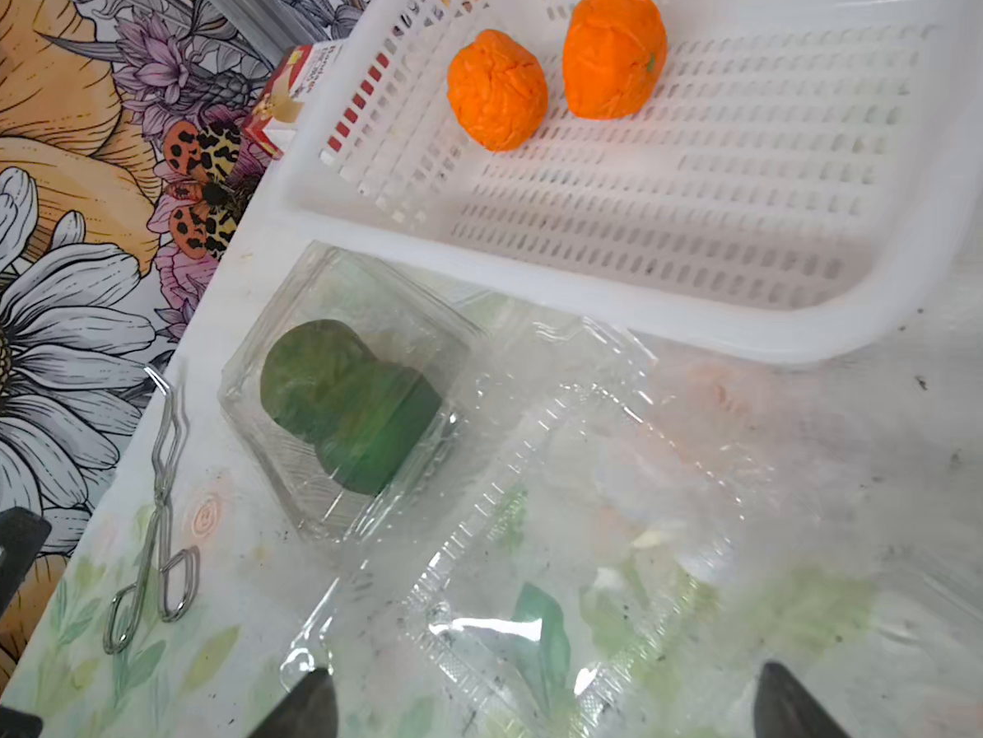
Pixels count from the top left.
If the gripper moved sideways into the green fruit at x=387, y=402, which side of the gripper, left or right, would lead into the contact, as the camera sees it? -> left
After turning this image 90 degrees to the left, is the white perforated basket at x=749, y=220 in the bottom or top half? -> top
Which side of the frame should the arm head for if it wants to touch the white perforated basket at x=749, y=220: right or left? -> right
